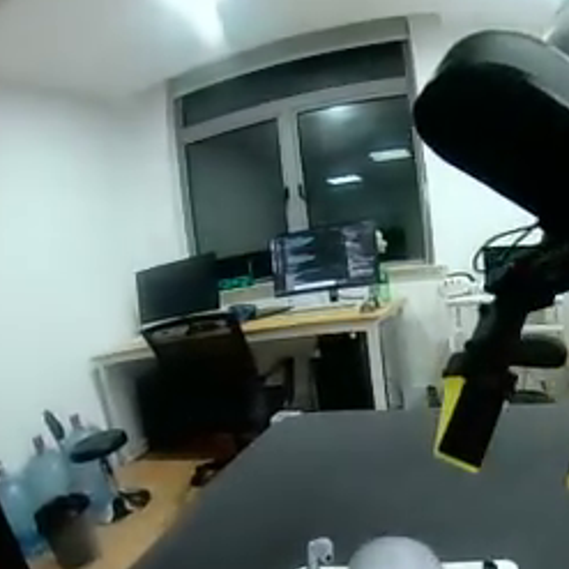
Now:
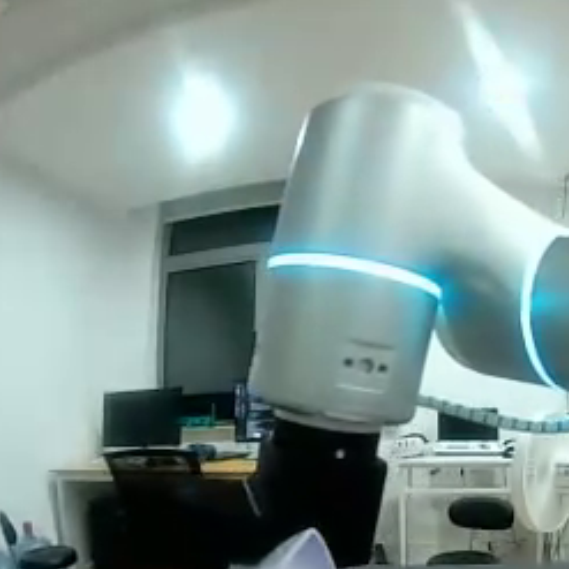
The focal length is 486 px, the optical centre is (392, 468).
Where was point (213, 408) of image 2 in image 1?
[249, 267]
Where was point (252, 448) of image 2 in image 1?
[293, 301]
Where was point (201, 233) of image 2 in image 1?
[214, 101]
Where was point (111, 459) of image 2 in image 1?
[151, 334]
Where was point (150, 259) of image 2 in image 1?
[165, 135]
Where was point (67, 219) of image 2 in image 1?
[69, 117]
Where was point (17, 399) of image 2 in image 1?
[46, 299]
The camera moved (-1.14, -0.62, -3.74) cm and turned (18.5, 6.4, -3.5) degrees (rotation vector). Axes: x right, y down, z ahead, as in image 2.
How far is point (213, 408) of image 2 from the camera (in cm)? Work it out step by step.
Match in image 1: (249, 267)
Lens distortion: too large to triangulate
Depth ≈ 310.1 cm
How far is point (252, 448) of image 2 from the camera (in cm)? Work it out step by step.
Match in image 1: (293, 301)
Lens distortion: too large to triangulate
Depth ≈ 260.2 cm
